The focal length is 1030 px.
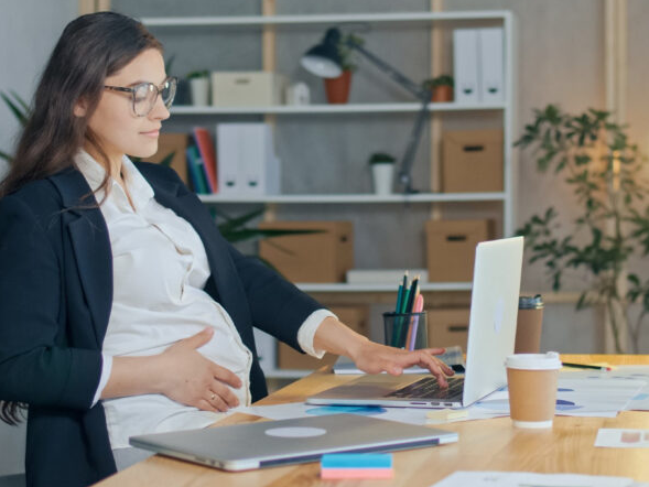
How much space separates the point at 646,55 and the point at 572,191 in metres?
0.67

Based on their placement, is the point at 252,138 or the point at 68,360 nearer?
the point at 68,360

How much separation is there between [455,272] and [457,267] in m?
0.03

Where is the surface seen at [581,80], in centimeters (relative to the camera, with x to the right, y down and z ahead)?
(113, -71, 449)

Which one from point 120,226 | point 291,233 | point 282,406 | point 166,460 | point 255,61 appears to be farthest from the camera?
point 255,61

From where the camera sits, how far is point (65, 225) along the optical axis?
1707 millimetres

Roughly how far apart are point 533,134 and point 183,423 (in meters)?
2.90

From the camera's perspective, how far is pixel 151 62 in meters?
1.85

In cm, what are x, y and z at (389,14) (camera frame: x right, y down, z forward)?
(27, -96, 433)

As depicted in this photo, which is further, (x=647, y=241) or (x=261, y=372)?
(x=647, y=241)

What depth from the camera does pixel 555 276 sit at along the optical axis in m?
4.24

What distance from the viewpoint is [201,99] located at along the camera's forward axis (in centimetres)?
448

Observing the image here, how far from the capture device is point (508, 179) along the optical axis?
423 cm

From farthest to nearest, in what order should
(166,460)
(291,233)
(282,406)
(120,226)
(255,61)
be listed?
(255,61)
(291,233)
(120,226)
(282,406)
(166,460)

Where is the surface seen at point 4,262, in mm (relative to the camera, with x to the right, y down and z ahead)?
(-508, 31, 1646)

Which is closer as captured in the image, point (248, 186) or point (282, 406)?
point (282, 406)

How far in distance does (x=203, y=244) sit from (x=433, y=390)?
611mm

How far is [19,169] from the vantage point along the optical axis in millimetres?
1812

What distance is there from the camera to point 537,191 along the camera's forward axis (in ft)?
14.8

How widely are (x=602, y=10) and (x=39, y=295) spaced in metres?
3.47

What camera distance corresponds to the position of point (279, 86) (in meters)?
4.47

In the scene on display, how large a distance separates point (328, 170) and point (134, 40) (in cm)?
285

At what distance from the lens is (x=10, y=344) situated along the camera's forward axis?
1581mm
